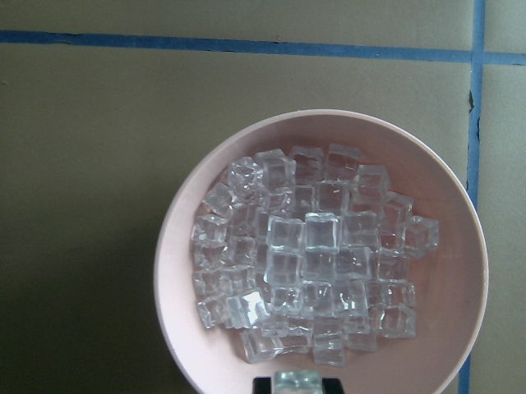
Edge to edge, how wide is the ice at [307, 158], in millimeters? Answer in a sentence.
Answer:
A gripper closing on the ice at [307, 158] needs an opening of about 20 millimeters.
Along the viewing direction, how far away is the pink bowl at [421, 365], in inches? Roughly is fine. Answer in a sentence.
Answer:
The distance from the camera to the pink bowl at [421, 365] is 10 inches.
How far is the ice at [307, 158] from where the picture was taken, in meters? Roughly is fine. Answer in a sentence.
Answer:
The ice at [307, 158] appears at a camera distance of 0.28 meters.
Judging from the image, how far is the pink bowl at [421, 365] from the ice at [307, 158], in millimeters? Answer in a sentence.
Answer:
The distance from the pink bowl at [421, 365] to the ice at [307, 158] is 162 millimeters.
